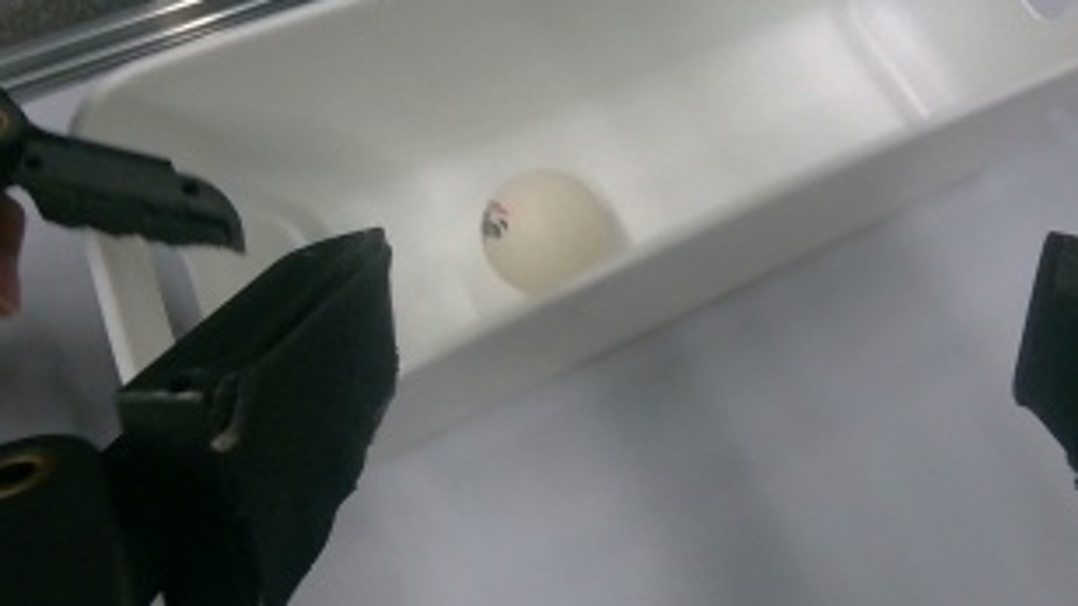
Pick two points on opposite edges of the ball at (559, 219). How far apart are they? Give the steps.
Real size ≈ 4.7 cm
Edge pixels: (488, 264), (601, 194)
Size in pixels = √((601 − 488)² + (264 − 194)²) = 133 px
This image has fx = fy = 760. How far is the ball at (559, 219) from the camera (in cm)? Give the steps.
Depth = focal length × real size / size in pixels = 760 × 4.7 / 133 = 26.9 cm
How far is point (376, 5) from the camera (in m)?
0.20
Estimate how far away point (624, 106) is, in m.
0.29
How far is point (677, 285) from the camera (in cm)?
21.1
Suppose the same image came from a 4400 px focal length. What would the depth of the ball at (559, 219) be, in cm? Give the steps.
Depth = focal length × real size / size in pixels = 4400 × 4.7 / 133 = 155.5 cm
